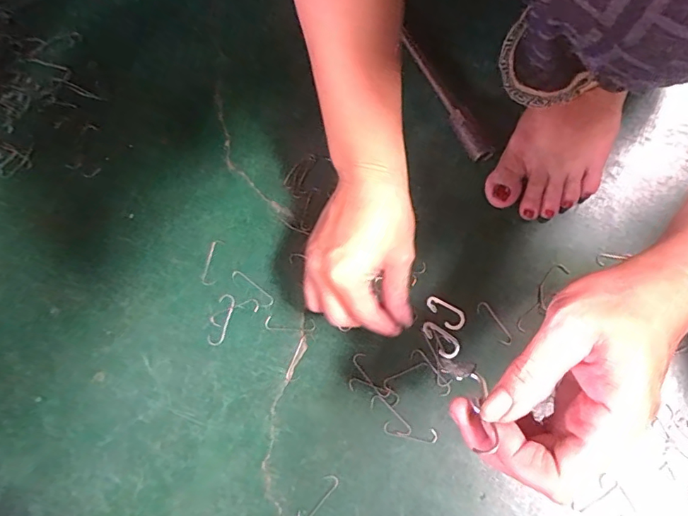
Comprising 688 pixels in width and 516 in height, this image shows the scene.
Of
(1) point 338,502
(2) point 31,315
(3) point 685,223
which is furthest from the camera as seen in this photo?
(2) point 31,315

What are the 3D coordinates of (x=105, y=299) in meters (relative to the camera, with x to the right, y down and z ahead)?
(-0.202, 0.035, 0.442)

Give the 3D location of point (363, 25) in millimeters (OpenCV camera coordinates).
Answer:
(12, -140, 298)

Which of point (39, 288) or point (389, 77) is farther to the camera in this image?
point (39, 288)

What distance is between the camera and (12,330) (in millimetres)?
444

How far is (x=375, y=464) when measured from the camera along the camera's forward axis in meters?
0.399

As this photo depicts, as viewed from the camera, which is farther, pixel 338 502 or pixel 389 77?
pixel 338 502

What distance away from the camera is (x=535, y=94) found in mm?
365

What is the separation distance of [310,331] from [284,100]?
225 mm

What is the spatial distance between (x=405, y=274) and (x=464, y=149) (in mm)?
161

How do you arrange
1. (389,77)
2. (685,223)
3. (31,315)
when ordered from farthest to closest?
(31,315)
(389,77)
(685,223)

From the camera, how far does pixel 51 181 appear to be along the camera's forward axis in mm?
467

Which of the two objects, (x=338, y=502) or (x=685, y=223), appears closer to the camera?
(x=685, y=223)

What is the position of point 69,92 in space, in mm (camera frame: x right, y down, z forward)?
(-253, -154, 484)

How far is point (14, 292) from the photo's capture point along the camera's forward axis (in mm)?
451

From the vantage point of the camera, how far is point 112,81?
48.5 centimetres

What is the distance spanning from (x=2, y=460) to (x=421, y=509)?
338 millimetres

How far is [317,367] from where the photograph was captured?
416 mm

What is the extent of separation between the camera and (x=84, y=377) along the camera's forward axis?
0.431m

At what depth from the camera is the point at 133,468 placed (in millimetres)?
414

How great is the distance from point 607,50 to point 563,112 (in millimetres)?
224

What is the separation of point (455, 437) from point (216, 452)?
194mm

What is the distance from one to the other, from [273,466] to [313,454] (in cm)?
3.3
